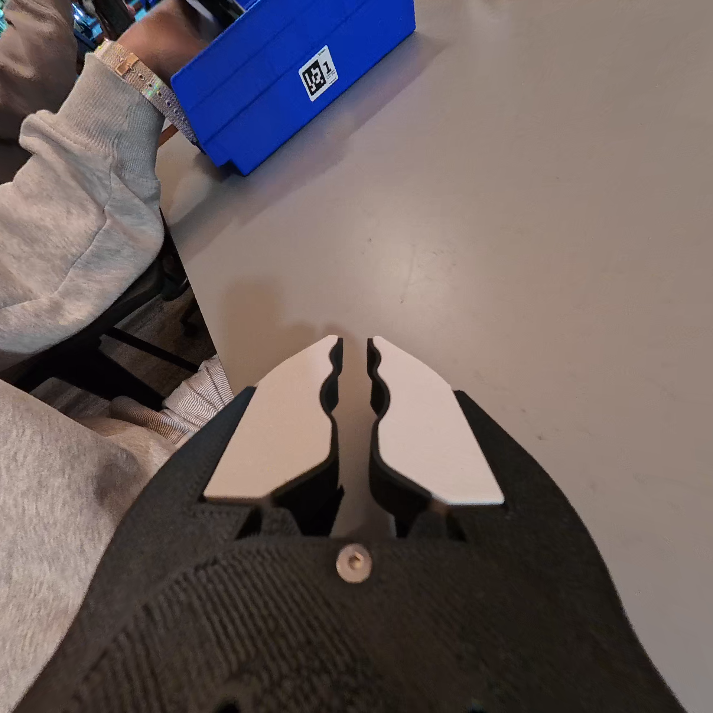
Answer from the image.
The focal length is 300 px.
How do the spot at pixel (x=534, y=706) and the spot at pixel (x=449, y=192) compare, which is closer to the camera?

The spot at pixel (x=534, y=706).

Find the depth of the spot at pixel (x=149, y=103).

Approx. 280 mm.

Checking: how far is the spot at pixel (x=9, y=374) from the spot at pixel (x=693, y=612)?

Approx. 488 mm.

